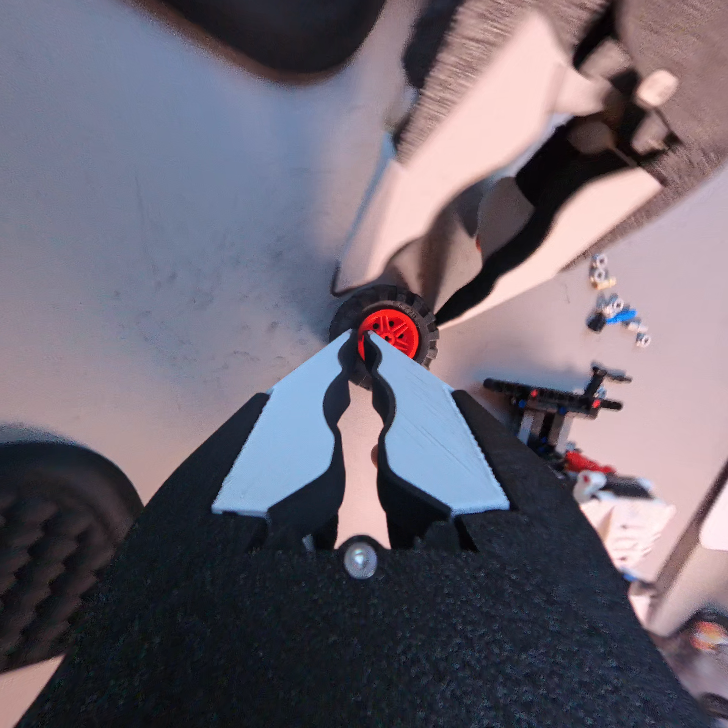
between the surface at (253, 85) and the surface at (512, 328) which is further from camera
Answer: the surface at (512, 328)
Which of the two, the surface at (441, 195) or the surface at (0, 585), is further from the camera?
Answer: the surface at (0, 585)
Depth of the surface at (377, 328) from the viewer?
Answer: 5.9 inches
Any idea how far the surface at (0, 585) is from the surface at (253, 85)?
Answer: 10.5 inches
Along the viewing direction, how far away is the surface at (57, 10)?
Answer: 4.6 inches
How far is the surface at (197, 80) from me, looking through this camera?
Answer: 5.2 inches
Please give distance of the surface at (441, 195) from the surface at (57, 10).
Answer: 6.5 inches
